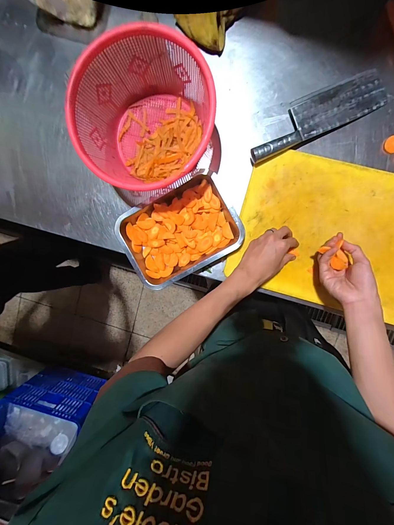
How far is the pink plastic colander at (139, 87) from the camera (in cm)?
43.8
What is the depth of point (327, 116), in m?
0.43
